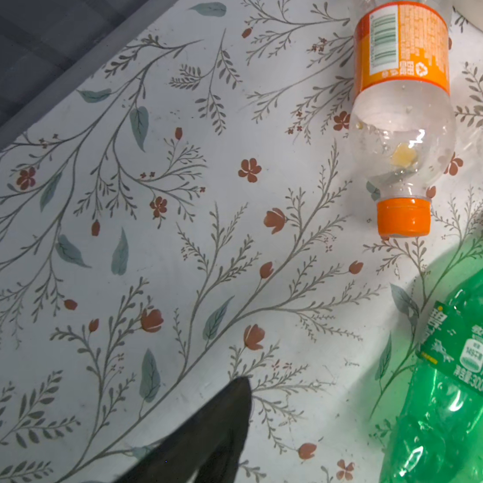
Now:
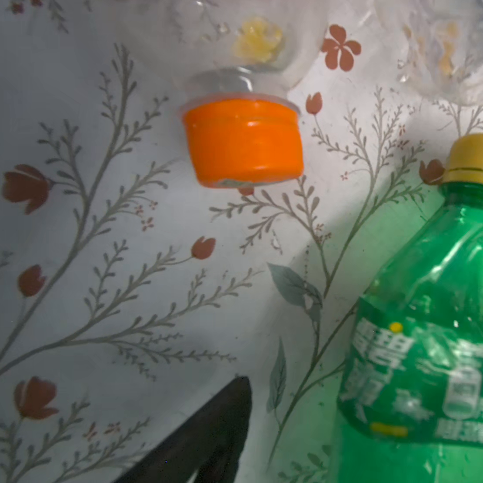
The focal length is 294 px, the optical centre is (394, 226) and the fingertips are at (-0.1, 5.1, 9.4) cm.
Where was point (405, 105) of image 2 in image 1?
out of view
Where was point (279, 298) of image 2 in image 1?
[394, 306]
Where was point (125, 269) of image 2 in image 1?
[312, 272]
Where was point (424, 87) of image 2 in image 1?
out of view
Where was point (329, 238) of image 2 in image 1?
[429, 274]
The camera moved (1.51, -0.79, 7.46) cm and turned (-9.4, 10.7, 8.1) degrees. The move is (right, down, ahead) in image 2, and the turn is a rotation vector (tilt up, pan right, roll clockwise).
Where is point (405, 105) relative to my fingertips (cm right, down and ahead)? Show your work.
In image 1: out of view, so can't triangulate
Depth by eye: about 12.4 cm
Right of the camera: about 0.5 cm
Down from the camera: about -4.8 cm
Offset = (right, down, depth) - fingertips = (0.5, -4.8, 12.4) - (-0.1, 5.1, 9.4) = (0.6, -9.9, 3.0) cm
Between the fingers? no
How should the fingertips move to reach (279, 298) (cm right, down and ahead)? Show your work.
In image 1: (394, 306)
Lens distortion: small
Without the rotation = (394, 306) rotated by (9.4, -10.7, -8.1) degrees = (347, 260)
Shift in x = 347 - 279 = 68 px
Pixels from centre = 347 - 394 = -47 px
Depth = (focal length * move right - pixels from centre * move ahead) / shift = (294 * 1.51 - (-47) * 7.46) / 68 = (443.94 - (-350.62)) / 68 = 794.56 / 68 = 11.7 cm
Right of the camera: about -4.6 cm
Down from the camera: about 2.7 cm
Offset = (right, down, depth) - fingertips = (-4.6, 2.7, 11.7) - (-0.1, 5.1, 9.4) = (-4.5, -2.4, 2.3) cm
Between the fingers? no
